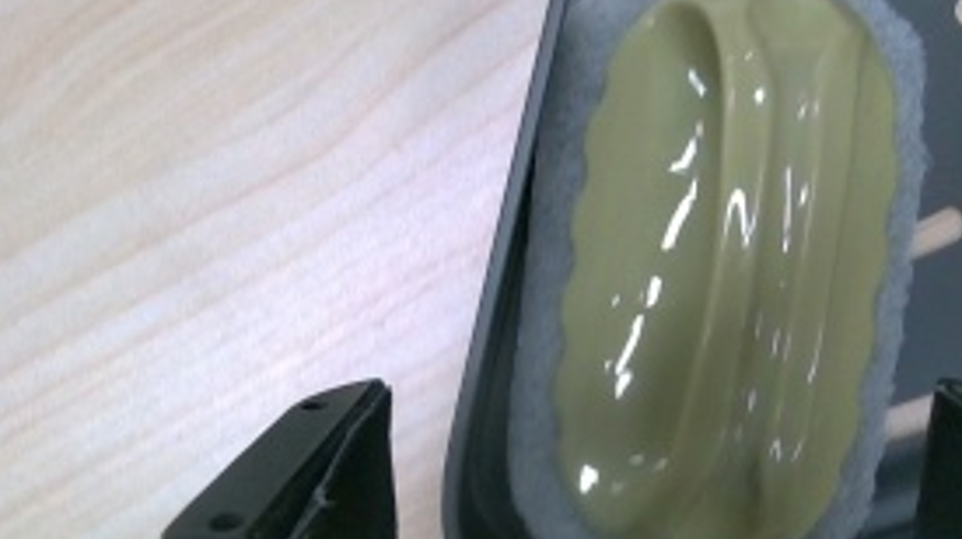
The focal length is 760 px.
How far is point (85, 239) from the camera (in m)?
0.172
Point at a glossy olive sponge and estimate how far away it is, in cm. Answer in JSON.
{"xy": [732, 155], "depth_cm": 13.0}
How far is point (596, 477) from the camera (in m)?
0.145
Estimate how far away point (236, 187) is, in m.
0.172
